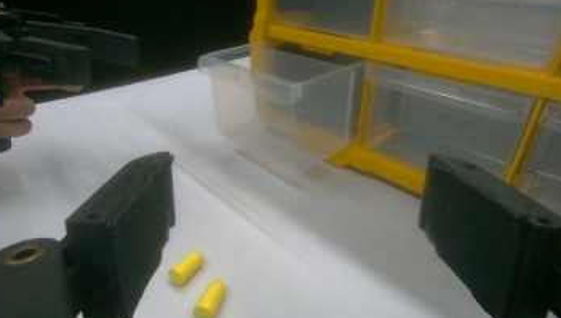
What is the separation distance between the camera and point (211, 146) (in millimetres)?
380

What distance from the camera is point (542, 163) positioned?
231mm

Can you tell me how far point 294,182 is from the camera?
1.059 ft

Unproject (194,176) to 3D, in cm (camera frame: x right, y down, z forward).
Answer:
(-8.2, 1.7, 32.8)

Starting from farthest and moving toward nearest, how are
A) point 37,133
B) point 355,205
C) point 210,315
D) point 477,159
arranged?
point 37,133, point 355,205, point 477,159, point 210,315

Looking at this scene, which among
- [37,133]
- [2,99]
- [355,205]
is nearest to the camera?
[2,99]

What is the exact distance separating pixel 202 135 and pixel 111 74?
10.13 inches

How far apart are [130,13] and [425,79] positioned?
477 mm

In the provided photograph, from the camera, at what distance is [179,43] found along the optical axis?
610 millimetres

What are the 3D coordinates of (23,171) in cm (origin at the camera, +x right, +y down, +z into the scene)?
(-25.7, 1.3, 33.4)

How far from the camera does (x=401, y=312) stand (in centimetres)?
21.3

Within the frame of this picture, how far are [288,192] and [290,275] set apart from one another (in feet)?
0.30

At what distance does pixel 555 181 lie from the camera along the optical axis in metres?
0.23

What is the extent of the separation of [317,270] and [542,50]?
195 millimetres

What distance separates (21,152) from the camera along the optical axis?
367 mm

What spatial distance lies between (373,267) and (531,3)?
0.623ft

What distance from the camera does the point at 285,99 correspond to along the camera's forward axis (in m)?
0.24

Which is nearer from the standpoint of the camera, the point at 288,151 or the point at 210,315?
the point at 210,315

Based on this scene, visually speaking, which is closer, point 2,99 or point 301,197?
point 2,99

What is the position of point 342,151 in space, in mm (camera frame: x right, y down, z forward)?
(58, -8, 329)

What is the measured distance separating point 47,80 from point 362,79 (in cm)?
23.1

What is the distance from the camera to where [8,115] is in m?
0.26

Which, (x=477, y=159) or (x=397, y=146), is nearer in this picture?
(x=477, y=159)
